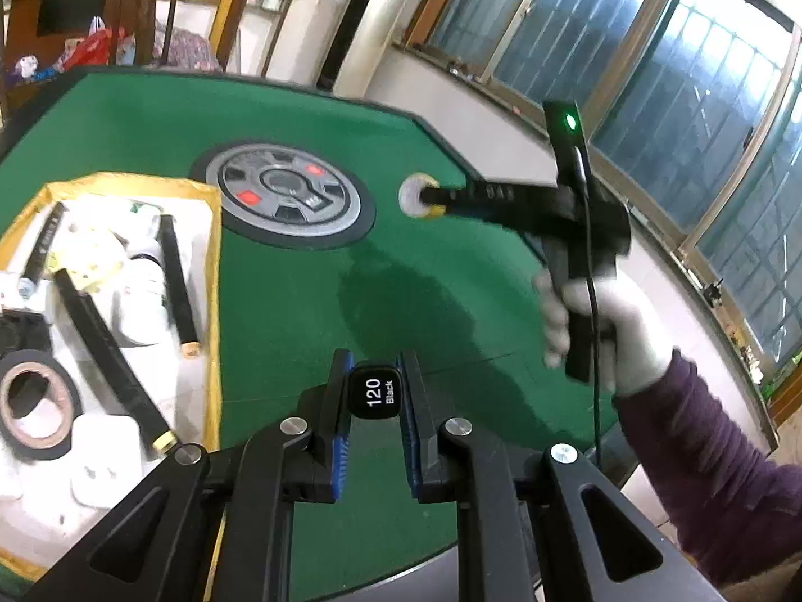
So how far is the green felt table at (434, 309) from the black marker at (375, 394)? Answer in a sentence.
A straight line from the green felt table to the black marker would be 254 millimetres long.

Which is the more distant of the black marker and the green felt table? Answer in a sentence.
Between the black marker and the green felt table, the more distant from the lens is the green felt table.

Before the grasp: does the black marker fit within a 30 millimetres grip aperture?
yep

